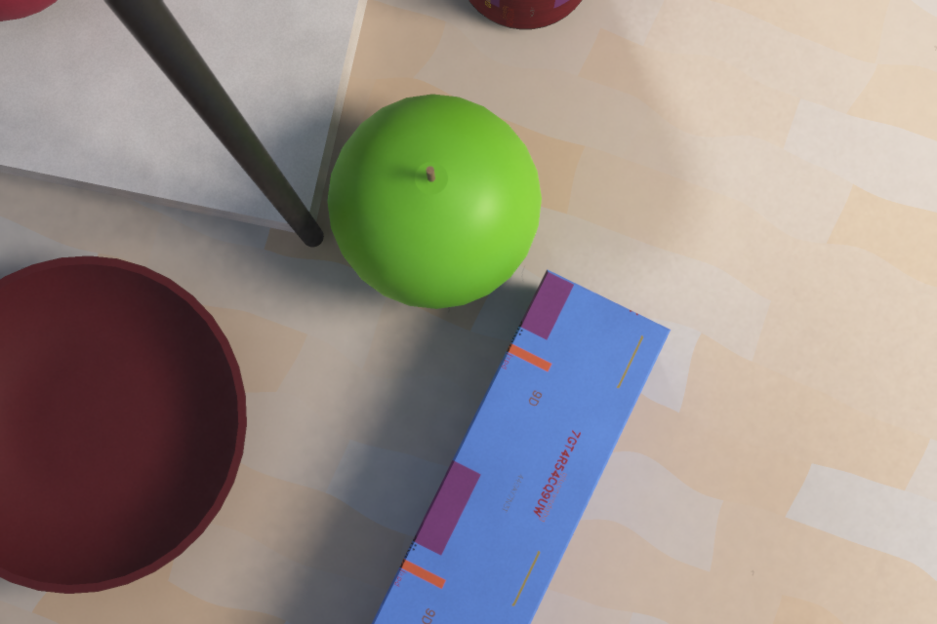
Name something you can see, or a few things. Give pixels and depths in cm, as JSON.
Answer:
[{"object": "bowl", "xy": [109, 423], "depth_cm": 39.4}]

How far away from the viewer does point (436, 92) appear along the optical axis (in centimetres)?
41.4

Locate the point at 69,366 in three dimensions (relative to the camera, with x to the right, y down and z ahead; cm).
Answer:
(-14.9, 2.0, 39.7)

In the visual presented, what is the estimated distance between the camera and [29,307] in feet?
1.276

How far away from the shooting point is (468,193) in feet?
1.116

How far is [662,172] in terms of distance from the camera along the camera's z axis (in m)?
0.410

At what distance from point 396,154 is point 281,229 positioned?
8.3cm

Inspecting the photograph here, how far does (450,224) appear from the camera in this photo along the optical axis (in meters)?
0.340

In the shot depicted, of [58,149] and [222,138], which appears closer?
[222,138]

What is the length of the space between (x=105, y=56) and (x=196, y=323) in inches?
4.25

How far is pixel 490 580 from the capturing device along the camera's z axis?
352 millimetres

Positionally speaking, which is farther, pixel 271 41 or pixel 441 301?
pixel 271 41

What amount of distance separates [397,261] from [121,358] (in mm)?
123

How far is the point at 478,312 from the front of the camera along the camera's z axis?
0.403 metres

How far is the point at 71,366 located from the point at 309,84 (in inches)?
5.42

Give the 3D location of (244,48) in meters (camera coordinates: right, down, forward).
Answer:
(-0.084, -0.099, 0.399)

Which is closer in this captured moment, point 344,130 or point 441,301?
point 441,301

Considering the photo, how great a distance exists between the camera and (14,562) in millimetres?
371
